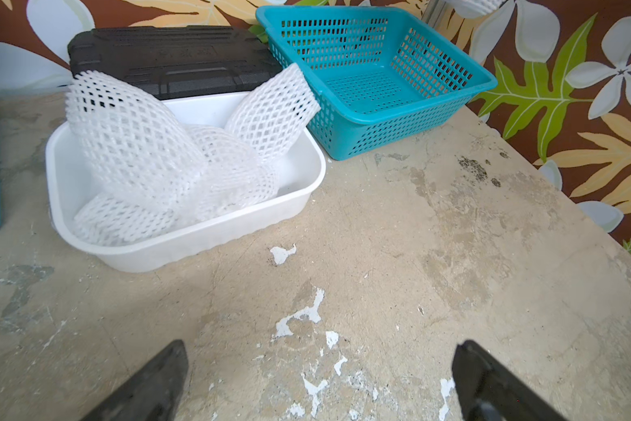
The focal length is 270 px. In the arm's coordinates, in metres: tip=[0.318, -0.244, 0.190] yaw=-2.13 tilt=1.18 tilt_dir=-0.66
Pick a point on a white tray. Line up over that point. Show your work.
White tray: at (74, 187)
Going straight down, the gripper lands at: (270, 409)
Error right in the image ≈ -0.203 m
Error up in the image ≈ 0.147 m
Image right, in the arm's axes = (cos(yaw), sin(yaw)) = (cos(-2.13), sin(-2.13)) = (-0.531, -0.848)
Image up, in the arm's axes = (-sin(yaw), cos(yaw)) = (0.848, -0.531)
Move = error right × image right + error up × image up = -0.203 × (-0.531, -0.848) + 0.147 × (0.848, -0.531) = (0.232, 0.094) m
Target = tip + move = (0.318, -0.244) + (0.232, 0.094) = (0.550, -0.150) m
Length of the move = √(0.232² + 0.094²) = 0.250 m
Already lined up (within 0.02 m)? 0.250 ≥ 0.02, so no
